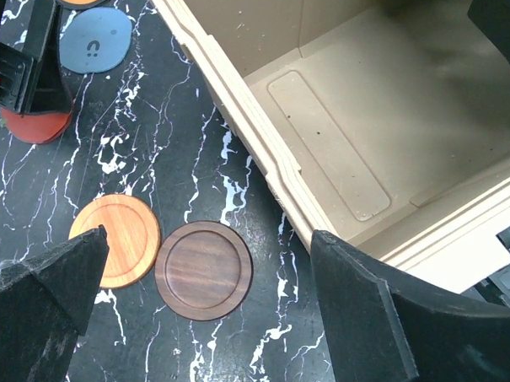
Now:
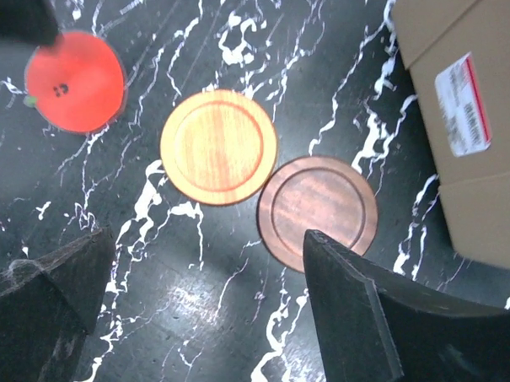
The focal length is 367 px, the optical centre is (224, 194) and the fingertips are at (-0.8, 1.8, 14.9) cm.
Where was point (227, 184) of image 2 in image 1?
[126, 267]
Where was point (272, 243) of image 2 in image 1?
[173, 304]
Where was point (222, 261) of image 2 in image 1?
[140, 331]
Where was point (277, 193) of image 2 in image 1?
[167, 262]
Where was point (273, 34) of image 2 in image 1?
[136, 142]
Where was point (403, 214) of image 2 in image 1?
[271, 246]
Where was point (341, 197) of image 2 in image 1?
[217, 249]
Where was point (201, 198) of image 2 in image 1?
[110, 284]
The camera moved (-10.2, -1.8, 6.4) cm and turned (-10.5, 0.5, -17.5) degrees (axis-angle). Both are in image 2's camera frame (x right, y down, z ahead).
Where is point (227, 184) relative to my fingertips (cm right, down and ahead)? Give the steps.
Same point in image 1: (126, 267)
Lens distortion: small
Corrected for the turn = (126, 267) rotated by (10.5, -0.5, 17.5) degrees = (117, 167)
Disparity in x = 117 - 227 = -110 px
Pixels from centre = 117 - 224 = -107 px
Depth = (focal length × move right - pixels from centre × move ahead) / disparity = (367 × (-10.2) - (-107) × 6.4) / (-110) = (-3743.4 - (-684.8)) / (-110) = -3058.6 / (-110) = 27.8 cm
Right of the camera = (x - centre x) × depth / focal length = (227 - 224) × 27.8 / 367 = 0.2 cm
Down from the camera = (y - centre y) × depth / focal length = (184 - 194) × 27.8 / 367 = -0.8 cm
From the fingertips = (right, down, depth) - fingertips = (0.2, -0.8, 27.8) - (-0.8, 1.8, 14.9) = (1.0, -2.6, 12.9) cm
Would the fingertips close on that exact spot? no
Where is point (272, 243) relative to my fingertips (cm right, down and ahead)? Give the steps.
Same point in image 1: (173, 304)
Lens distortion: small
Corrected for the turn = (173, 304) rotated by (10.5, -0.5, 17.5) degrees = (152, 215)
Disparity in x = 152 - 272 = -120 px
Pixels from centre = 152 - 224 = -72 px
Depth = (focal length × move right - pixels from centre × move ahead) / disparity = (367 × (-10.2) - (-72) × 6.4) / (-120) = (-3743.4 - (-460.8)) / (-120) = -3282.6 / (-120) = 27.4 cm
Right of the camera = (x - centre x) × depth / focal length = (272 - 224) × 27.4 / 367 = 3.6 cm
Down from the camera = (y - centre y) × depth / focal length = (243 - 194) × 27.4 / 367 = 3.7 cm
From the fingertips = (right, down, depth) - fingertips = (3.6, 3.7, 27.4) - (-0.8, 1.8, 14.9) = (4.4, 1.9, 12.5) cm
Would the fingertips close on that exact spot? no
